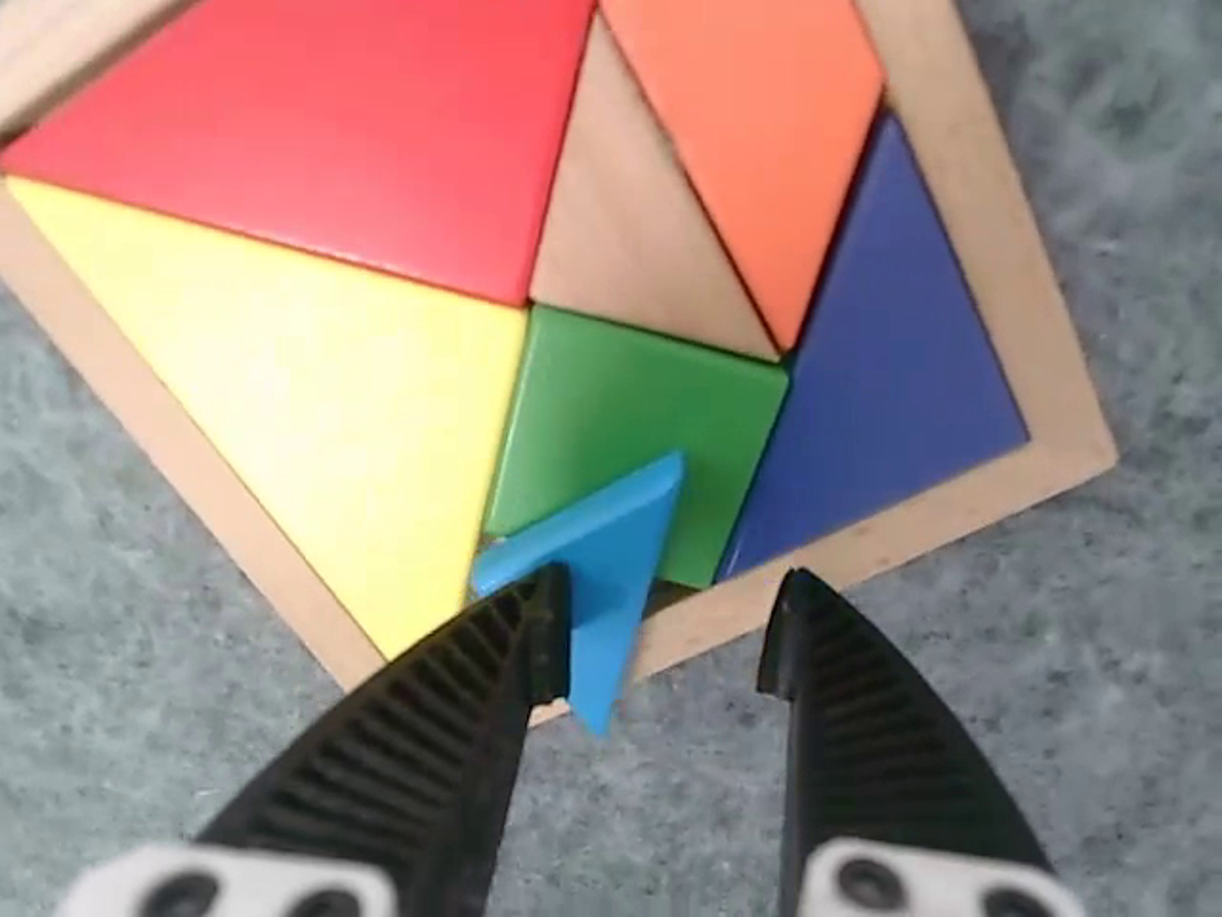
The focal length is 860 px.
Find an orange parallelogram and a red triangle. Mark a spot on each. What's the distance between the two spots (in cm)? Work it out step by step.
Orange parallelogram: at (762, 113), depth ~ 10.4 cm
Red triangle: at (344, 113), depth ~ 10.5 cm
Offset across the image ~ 5.1 cm
Depth offset = 10.5 - 10.4 = 0.1 cm
Distance = sqrt(offset across the image**2 + depth offset**2) = sqrt(5.1**2 + 0.1**2) = 5.1 cm
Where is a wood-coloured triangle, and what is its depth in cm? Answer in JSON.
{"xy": [621, 249], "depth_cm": 11.1}
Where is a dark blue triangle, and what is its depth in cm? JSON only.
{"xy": [898, 383], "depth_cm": 11.7}
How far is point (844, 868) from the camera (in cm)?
7.4
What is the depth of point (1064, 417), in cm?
12.0
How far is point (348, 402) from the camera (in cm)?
12.2
